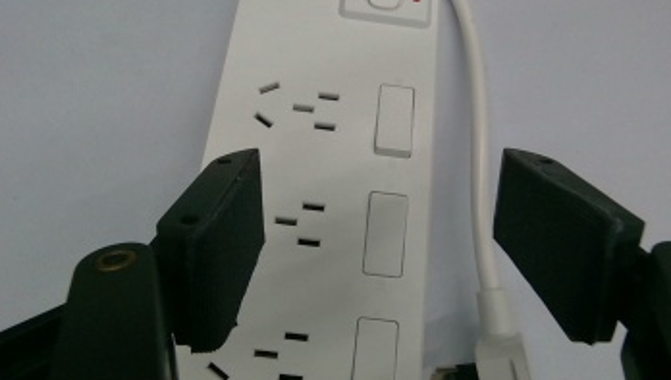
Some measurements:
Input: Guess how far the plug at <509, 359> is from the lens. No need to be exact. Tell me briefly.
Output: Estimated at 132 millimetres.
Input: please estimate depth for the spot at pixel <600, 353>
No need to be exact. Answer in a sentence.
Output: It's about 165 millimetres away.
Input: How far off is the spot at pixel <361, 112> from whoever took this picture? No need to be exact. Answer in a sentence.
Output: I'd estimate 161 millimetres.
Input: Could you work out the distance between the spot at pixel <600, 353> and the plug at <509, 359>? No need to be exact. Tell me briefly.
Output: About 62 millimetres apart.
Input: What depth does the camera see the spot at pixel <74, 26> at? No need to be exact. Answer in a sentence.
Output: Its depth is about 192 millimetres.
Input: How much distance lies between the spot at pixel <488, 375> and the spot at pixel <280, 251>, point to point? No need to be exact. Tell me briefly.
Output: roughly 79 millimetres
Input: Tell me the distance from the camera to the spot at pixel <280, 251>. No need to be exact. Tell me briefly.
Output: 147 millimetres.
